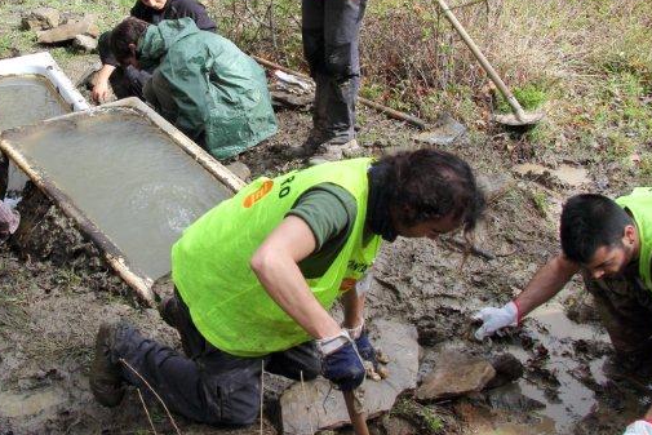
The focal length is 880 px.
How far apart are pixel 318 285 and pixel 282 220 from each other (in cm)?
27

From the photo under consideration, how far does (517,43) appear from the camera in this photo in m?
6.11

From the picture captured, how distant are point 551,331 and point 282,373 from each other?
151 cm

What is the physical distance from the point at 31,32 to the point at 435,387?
4.56 meters

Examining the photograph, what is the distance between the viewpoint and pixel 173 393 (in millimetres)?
3093

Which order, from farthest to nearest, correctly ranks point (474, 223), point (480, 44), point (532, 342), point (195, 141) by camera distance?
point (480, 44) > point (195, 141) > point (532, 342) > point (474, 223)

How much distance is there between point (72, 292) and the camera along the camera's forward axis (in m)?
3.89

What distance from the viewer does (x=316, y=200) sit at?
2555 millimetres

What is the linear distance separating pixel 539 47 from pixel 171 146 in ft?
9.28

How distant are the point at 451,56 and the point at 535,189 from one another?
1281 millimetres

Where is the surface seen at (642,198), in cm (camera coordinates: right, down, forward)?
(118, -8, 350)

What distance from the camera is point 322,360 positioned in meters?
2.72

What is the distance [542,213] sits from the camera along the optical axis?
5.00m

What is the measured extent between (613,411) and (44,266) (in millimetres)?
2523

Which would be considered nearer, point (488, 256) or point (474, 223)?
point (474, 223)

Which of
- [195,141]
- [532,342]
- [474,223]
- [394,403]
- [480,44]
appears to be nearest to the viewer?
[474,223]

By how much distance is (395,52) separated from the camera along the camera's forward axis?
240 inches

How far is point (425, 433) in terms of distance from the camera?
3446 millimetres

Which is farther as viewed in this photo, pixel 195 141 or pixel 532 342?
pixel 195 141

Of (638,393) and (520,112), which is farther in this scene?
(520,112)

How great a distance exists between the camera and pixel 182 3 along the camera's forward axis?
525 cm

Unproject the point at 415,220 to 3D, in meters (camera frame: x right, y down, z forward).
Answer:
(0.25, 0.00, 2.58)

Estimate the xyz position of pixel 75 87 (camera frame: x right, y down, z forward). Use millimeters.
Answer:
(-1629, -844, 5512)
